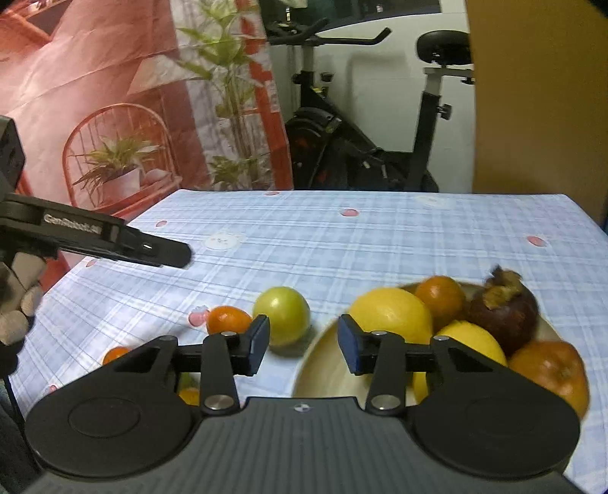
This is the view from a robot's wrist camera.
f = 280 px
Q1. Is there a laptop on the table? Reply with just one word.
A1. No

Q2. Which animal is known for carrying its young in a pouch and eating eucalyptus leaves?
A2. The koala carries its young in a pouch and eats eucalyptus leaves.

Q3. What's the length of the vector from the plate located at 323,372 to the spot at pixel 382,311?
A3. 5.8 centimetres

Q4. I want to know how far the exercise bike located at 364,152 is from the camera.
A4. 83.4 centimetres

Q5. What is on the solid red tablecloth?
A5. The tablecloth isn't solid red; it has a blue and white checked pattern, and fruit and a plate are on it.

Q6. The big lemon located at 391,315 is how far from the camera?
A6. 16.6 centimetres

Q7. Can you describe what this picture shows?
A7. A robot gripper faces a table with a checked cloth, where various fruits sit on a plate and beside it, with exercise equipment and a printed backdrop behind.

